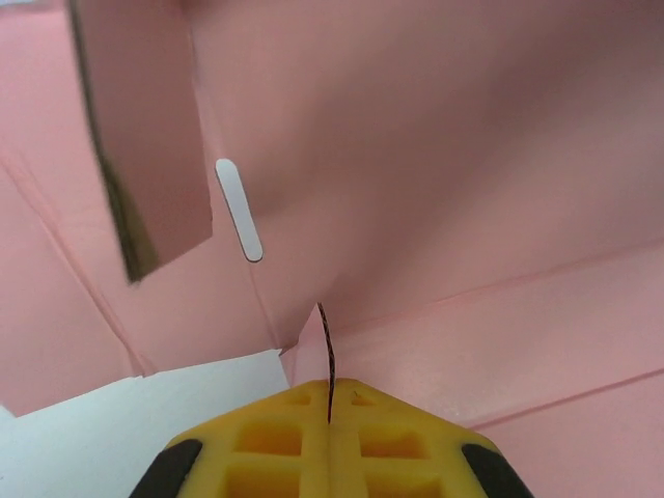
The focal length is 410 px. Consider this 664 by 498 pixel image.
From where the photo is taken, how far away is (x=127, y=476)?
155 mm

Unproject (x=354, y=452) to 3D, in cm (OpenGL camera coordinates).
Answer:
(0.4, -3.1, -6.1)

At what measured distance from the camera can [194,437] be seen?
2.60 inches

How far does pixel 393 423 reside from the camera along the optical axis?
0.230ft

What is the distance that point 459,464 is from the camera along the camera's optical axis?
58 mm

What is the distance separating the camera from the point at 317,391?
8.3cm

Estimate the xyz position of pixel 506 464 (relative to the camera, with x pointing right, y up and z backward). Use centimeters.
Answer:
(2.6, -3.1, -5.8)

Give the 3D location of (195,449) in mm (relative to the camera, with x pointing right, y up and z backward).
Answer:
(-20, -31, -62)

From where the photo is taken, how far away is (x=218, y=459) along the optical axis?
6.0 centimetres

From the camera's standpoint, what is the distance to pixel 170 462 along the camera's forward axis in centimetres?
5.9

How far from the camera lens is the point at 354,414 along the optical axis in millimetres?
73

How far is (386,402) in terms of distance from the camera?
7.8 cm
